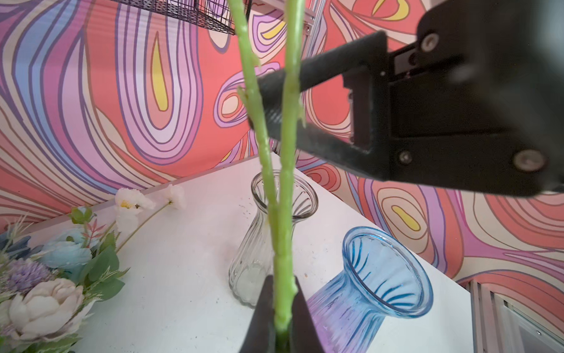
> How much distance lies between the surface at (517, 320) and the surface at (458, 154), point to point? In metres, please.
0.746
> camera distance: the surface at (95, 233) less than the surface at (408, 243)?
Yep.
> the depth at the surface at (458, 154)? In metres, please.
0.085
> The surface at (146, 310) is how far from the surface at (214, 254)? In metres, please.
0.135
